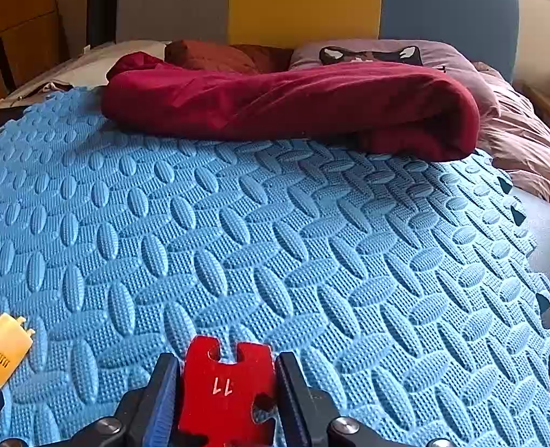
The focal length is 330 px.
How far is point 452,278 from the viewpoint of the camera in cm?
16.9

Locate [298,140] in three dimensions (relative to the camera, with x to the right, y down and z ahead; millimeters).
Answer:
(19, -67, 262)

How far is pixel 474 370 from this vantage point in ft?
0.417

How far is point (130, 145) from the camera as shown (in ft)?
0.810

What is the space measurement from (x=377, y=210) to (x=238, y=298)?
0.353 ft

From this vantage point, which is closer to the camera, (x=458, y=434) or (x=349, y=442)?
(x=349, y=442)

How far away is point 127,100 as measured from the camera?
0.241 metres

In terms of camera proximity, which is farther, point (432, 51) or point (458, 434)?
point (432, 51)

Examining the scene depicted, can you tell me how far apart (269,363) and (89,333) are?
8.2 centimetres

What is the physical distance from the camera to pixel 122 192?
20.1cm

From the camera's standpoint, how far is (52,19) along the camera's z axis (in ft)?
3.270

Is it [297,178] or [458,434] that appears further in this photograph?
[297,178]

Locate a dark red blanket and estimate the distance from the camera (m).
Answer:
(287,107), 0.236 m

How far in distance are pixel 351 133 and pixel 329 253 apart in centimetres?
11.7

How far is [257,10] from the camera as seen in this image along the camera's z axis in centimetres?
72.9

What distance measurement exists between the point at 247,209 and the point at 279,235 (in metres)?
0.028

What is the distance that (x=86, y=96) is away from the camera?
13.88 inches

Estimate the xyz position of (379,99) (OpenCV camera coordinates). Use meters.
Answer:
(0.075, -0.088, 0.217)
